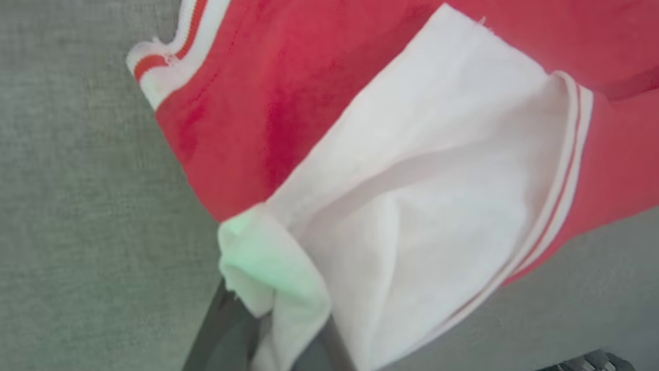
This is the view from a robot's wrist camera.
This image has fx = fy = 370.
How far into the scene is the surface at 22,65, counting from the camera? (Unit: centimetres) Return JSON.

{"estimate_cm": 10.2}

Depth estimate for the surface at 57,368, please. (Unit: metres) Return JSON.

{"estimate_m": 0.117}

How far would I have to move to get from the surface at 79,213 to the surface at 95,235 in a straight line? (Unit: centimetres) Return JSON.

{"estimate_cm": 0.9}

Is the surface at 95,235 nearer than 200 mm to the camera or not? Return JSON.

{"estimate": true}

